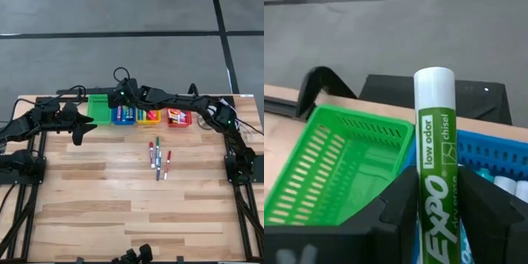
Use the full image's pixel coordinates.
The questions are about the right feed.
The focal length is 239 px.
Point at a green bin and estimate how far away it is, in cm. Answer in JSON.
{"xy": [336, 172], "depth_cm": 26.7}
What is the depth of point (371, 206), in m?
0.068
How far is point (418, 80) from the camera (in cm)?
10.2
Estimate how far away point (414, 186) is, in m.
0.086
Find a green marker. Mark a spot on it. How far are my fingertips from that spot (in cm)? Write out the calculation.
Where the fingertips would meet: at (437, 174), depth ≈ 10.9 cm
Green marker: at (434, 139), depth ≈ 9.3 cm
Ahead = object depth - fingertip depth = 9.3 - 10.9 = -1.6 cm
Right of the fingertips ≈ -0.3 cm
Down from the fingertips ≈ -1.6 cm
Distance = sqrt(ahead^2 + right^2 + down^2) = sqrt((-1.6)^2 + (-0.3)^2 + (-1.6)^2) = 2.3 cm
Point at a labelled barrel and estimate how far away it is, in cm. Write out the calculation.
Pixel: (436, 194)
Edge pixels: (417, 166), (457, 165)
Span in the image = sqrt((457 - 417)^2 + (166 - 165)^2) = 40 px
Actual span ≈ 1.6 cm
Distance = focal length * actual span / span in the image = 239 * 1.6 / 40 = 9.6 cm
